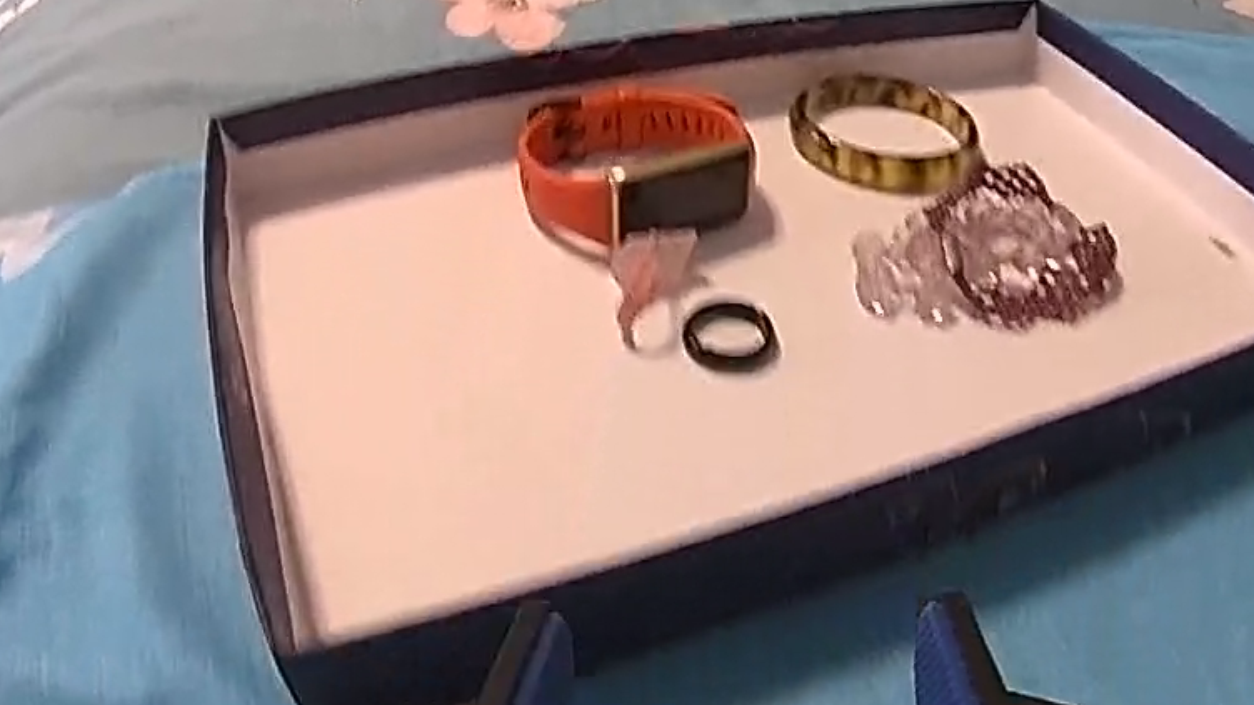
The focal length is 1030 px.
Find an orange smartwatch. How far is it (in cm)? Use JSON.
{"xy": [632, 172], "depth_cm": 25.5}
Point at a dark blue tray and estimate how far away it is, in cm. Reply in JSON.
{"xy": [829, 515], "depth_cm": 17.8}
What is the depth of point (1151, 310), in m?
0.274
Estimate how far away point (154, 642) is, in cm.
16.8
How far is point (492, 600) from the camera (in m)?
0.153
